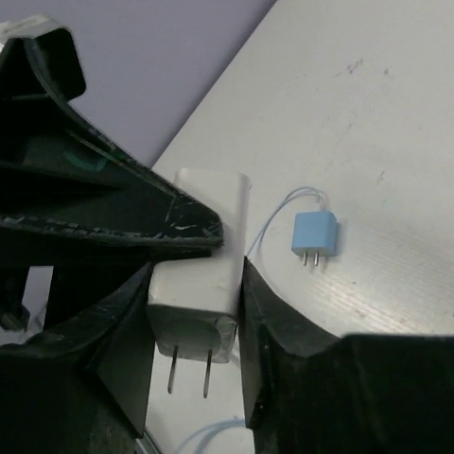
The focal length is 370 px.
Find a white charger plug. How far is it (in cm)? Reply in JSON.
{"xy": [194, 292], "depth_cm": 11.3}
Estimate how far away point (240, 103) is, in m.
0.607
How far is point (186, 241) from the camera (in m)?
0.113
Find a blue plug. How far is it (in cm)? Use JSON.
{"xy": [315, 227], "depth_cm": 39.2}
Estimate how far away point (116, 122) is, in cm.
59.9
